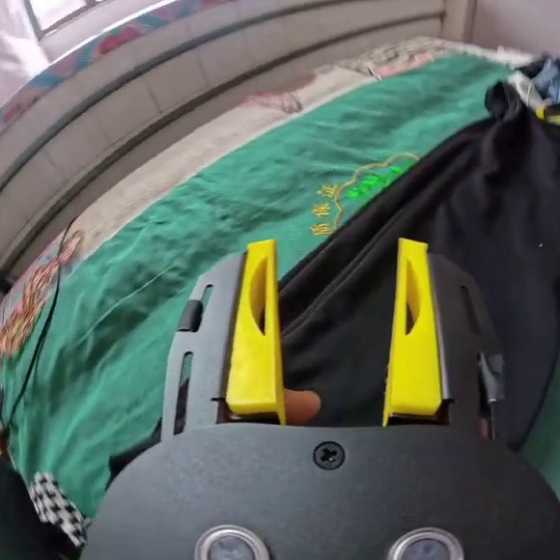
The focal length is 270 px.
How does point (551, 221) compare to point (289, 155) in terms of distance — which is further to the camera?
point (289, 155)

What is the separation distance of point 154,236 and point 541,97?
111.9cm

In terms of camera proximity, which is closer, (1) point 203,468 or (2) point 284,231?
(1) point 203,468

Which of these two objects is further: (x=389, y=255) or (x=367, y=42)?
(x=367, y=42)

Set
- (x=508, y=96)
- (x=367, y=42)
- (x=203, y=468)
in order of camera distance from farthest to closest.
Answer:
(x=367, y=42), (x=508, y=96), (x=203, y=468)

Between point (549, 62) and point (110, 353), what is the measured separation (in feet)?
4.73

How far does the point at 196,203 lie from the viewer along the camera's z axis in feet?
1.80

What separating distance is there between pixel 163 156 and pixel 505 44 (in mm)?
3055

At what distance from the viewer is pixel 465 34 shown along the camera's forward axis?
1.53 meters

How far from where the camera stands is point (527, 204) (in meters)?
0.34

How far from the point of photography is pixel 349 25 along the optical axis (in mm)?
1263

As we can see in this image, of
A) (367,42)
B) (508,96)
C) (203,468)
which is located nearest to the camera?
(203,468)

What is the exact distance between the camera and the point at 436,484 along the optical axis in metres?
0.04

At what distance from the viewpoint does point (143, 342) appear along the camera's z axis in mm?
453

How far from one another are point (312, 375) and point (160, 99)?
1.34 meters

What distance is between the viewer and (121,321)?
477mm

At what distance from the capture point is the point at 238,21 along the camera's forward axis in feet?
3.17

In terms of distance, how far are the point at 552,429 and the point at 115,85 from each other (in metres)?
1.64

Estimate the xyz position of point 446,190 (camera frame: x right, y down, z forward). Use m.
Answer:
(0.287, -0.154, 0.397)

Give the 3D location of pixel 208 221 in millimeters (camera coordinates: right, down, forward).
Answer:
(-143, -110, 522)

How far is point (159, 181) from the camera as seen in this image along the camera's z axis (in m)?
0.67

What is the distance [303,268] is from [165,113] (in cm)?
121.7

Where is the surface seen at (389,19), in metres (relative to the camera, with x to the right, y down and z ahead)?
(0.736, -1.995, 1.358)
